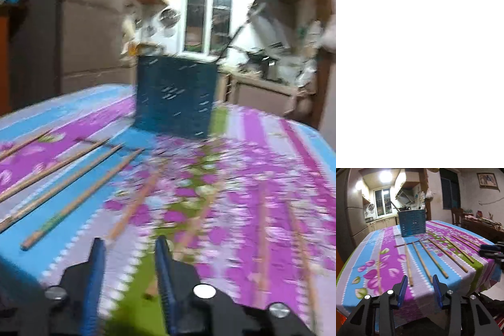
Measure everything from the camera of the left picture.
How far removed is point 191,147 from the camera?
413mm

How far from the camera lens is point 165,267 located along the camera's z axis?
93 mm

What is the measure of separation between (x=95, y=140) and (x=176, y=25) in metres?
3.52

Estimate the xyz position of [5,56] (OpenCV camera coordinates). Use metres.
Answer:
(-0.702, -0.524, 0.864)

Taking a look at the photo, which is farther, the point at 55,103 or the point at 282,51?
the point at 282,51

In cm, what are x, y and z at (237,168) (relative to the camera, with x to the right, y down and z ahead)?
(10.3, 0.0, 36.0)

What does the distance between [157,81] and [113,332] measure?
0.38 meters

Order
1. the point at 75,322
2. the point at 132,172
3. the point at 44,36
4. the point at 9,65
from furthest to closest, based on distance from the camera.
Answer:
1. the point at 9,65
2. the point at 44,36
3. the point at 132,172
4. the point at 75,322

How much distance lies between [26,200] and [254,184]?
0.930 ft

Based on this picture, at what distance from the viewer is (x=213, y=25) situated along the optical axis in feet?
10.68

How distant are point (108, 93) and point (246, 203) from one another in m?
0.61

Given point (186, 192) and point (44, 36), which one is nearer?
point (186, 192)

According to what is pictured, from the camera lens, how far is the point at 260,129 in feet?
1.94

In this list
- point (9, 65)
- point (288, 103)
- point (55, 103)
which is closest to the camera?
point (55, 103)

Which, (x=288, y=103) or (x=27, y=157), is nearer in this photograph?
(x=27, y=157)

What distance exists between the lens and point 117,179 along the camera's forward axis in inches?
11.49

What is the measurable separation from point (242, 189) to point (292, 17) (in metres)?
2.46

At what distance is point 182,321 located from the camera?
66 mm

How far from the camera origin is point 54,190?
0.26 metres

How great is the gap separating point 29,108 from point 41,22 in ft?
2.06

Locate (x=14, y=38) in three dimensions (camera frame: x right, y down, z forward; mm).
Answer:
(-721, -662, 929)

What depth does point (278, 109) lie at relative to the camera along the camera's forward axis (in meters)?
1.70

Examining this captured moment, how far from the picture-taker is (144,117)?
44.8 cm
